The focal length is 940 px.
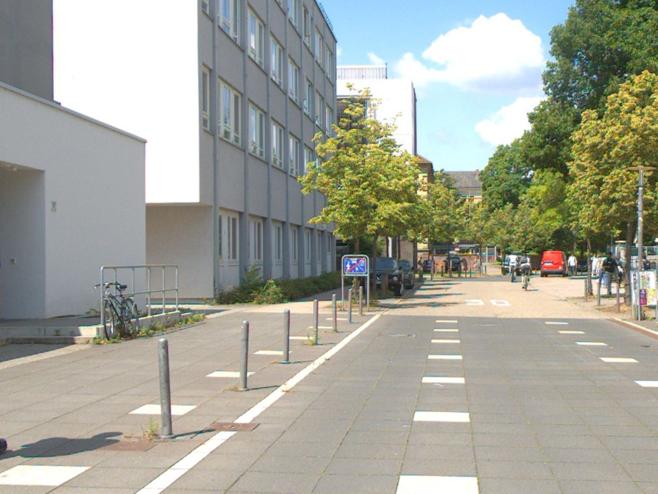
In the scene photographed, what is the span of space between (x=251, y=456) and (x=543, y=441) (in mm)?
2510

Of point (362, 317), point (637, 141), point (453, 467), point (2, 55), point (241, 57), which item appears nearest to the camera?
point (453, 467)

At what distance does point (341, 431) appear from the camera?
28.3 ft

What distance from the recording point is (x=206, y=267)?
31649 mm

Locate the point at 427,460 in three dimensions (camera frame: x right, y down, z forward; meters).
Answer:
(0.78, 1.62, 7.48)

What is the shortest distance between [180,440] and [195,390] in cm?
318

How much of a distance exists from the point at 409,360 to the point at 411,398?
14.3 feet

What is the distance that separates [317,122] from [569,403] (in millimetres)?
48015

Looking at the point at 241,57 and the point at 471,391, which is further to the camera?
the point at 241,57

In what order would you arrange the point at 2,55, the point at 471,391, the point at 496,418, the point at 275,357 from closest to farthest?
1. the point at 496,418
2. the point at 471,391
3. the point at 275,357
4. the point at 2,55

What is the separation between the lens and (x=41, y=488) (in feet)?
21.3

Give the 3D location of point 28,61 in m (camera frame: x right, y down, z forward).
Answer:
(-6.90, -4.07, 22.53)

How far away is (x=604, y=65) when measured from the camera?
52790 millimetres

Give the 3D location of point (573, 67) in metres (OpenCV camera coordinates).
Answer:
(14.34, -10.09, 54.61)

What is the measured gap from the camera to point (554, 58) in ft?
187

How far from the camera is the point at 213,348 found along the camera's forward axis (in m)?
16.5

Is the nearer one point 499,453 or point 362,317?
point 499,453

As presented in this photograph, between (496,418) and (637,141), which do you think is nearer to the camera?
(496,418)

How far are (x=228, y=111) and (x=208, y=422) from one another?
86.5 feet

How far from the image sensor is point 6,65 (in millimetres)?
21229

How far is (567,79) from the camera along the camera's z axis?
54413mm

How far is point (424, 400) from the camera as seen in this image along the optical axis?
10620mm

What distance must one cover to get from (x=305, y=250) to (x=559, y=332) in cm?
3034
